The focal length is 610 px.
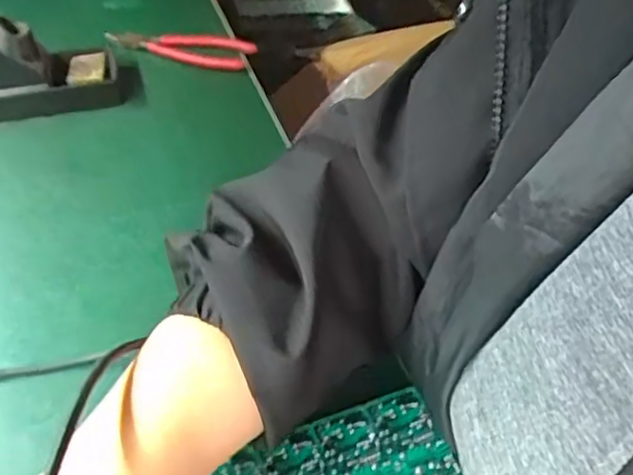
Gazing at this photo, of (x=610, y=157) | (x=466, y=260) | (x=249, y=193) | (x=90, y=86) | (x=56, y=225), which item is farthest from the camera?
(x=90, y=86)

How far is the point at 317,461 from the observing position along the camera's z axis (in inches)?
12.94

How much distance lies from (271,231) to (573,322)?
0.460 feet

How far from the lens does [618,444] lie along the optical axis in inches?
8.01

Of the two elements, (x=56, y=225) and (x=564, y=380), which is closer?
(x=564, y=380)

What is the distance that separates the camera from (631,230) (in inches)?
7.62

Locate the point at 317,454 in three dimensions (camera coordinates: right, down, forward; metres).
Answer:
(0.000, 0.117, 0.331)

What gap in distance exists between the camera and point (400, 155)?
28.3 cm

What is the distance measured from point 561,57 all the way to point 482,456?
15.7 centimetres

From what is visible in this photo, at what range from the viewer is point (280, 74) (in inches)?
46.92

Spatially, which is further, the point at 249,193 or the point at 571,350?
the point at 249,193

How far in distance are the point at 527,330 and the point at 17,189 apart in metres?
0.410

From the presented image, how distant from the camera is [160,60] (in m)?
0.603

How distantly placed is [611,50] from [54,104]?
0.461m

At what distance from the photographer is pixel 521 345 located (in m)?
0.230

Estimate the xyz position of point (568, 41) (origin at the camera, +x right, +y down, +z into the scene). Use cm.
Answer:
(8.8, -6.8, 21.7)

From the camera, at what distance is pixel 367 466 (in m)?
0.329

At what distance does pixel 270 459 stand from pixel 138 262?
17.8cm

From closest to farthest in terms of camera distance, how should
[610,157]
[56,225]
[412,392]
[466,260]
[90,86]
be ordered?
[610,157] < [466,260] < [412,392] < [56,225] < [90,86]

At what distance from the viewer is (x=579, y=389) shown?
211 mm

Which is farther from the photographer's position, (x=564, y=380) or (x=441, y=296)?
(x=441, y=296)

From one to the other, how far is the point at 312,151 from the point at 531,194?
0.118 m

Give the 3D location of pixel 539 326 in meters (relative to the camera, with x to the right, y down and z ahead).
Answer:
(0.079, 0.032, 0.221)
